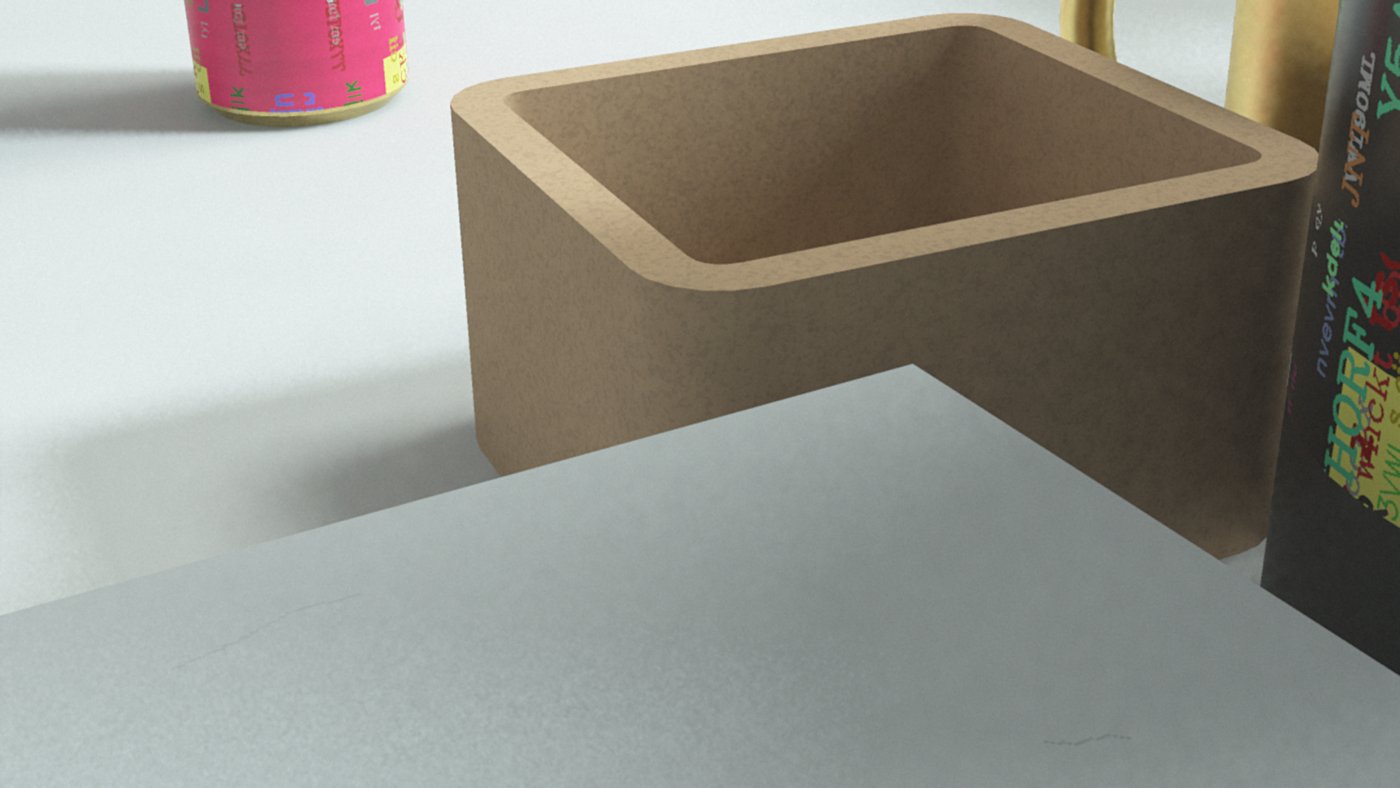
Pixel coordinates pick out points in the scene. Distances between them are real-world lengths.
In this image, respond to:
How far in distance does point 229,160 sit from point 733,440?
272 mm

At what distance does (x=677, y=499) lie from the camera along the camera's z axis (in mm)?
188

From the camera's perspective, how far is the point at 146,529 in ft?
0.95

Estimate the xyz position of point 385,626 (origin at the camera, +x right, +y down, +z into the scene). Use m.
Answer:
(-0.028, 0.021, 0.169)

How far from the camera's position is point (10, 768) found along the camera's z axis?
0.496ft

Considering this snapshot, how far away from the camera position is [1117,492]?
26.1 centimetres

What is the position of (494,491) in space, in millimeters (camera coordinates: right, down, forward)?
(-21, 10, 190)

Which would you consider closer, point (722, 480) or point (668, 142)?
point (722, 480)

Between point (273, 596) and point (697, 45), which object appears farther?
point (697, 45)

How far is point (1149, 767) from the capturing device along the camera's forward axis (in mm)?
149

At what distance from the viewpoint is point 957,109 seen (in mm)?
327

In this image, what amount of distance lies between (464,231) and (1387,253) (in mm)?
143

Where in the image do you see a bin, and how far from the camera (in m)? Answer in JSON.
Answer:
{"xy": [867, 146], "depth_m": 0.323}

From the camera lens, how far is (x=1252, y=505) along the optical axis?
0.27 m

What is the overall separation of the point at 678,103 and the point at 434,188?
0.13 meters

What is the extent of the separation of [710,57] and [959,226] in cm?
8.2

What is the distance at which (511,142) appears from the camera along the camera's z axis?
0.27m

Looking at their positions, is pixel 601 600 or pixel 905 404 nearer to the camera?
pixel 601 600
